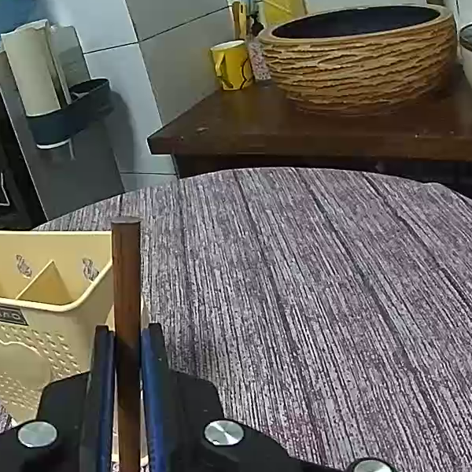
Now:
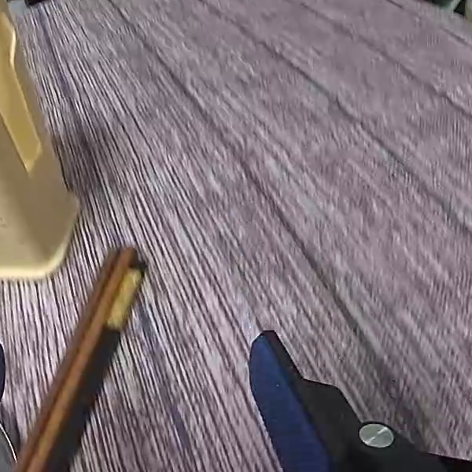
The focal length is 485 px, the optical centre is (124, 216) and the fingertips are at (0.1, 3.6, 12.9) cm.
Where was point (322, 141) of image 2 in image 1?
[378, 389]
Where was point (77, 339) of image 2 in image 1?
out of view
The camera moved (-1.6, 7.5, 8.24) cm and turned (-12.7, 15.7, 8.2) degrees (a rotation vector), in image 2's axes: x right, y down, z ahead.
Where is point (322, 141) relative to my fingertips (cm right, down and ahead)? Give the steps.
In image 1: (378, 389)
Lens distortion: too large to triangulate
Estimated depth ≈ 27.0 cm
Right of the camera ≈ 11.9 cm
Down from the camera ≈ -4.5 cm
From the fingertips = (right, down, depth) - fingertips = (11.9, -4.5, 27.0) - (0.1, 3.6, 12.9) = (11.8, -8.1, 14.1) cm
Would the fingertips close on that exact spot? no
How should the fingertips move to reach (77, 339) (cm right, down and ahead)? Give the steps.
In image 1: out of view, so can't triangulate
Estimated depth ≈ 20.8 cm
Right of the camera ≈ -2.1 cm
Down from the camera ≈ 5.4 cm
From the fingertips = (right, down, depth) - fingertips = (-2.1, 5.4, 20.8) - (0.1, 3.6, 12.9) = (-2.2, 1.8, 7.9) cm
Would the fingertips close on that exact spot? no
